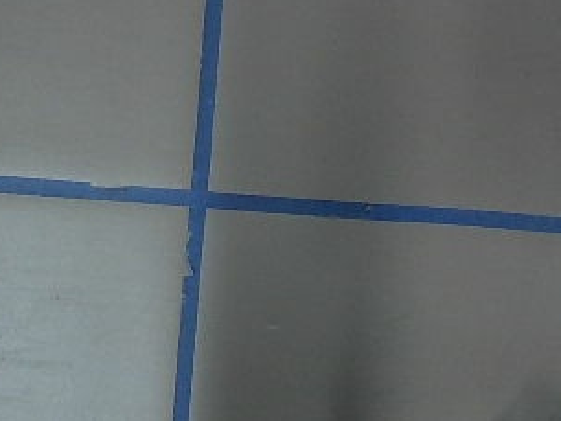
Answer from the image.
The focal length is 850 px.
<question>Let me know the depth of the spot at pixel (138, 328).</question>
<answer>19.8in.</answer>
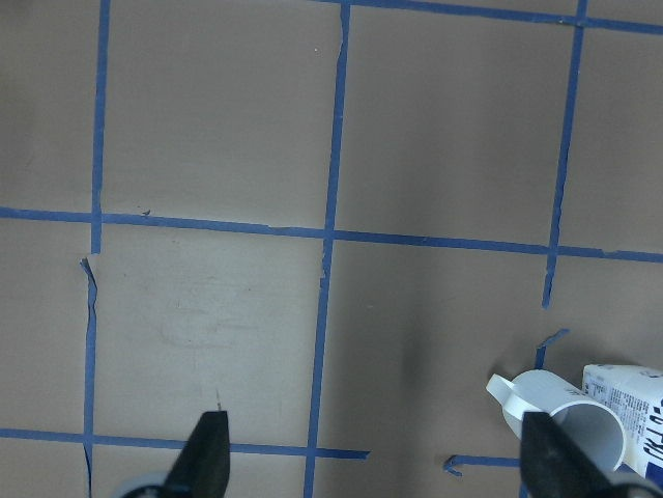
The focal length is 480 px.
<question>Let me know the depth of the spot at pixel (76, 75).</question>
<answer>19.0in.</answer>
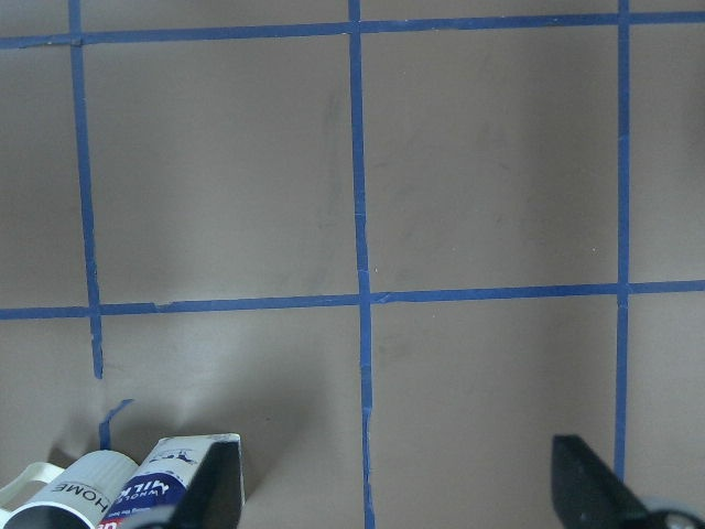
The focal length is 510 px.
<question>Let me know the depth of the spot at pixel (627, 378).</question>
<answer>18.7in.</answer>
